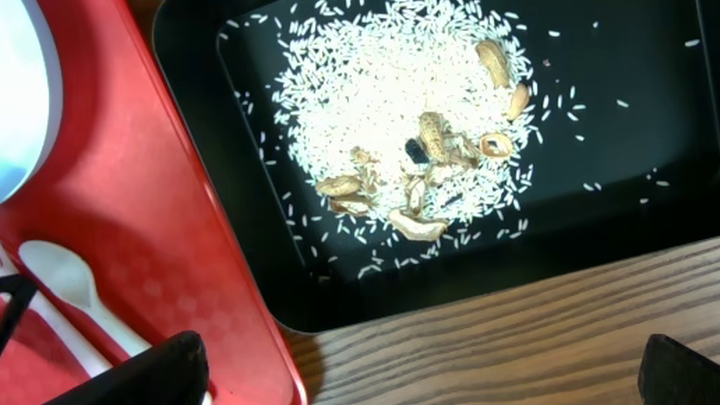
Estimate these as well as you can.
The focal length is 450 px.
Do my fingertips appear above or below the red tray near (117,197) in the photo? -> below
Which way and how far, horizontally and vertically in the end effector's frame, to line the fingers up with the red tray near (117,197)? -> 7.6 in to the left / 2.0 in down
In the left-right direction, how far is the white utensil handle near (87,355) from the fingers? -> 9.1 in to the left
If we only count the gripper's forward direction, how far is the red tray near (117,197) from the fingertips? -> 7.1 in
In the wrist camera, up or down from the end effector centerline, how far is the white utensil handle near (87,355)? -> 6.3 in down
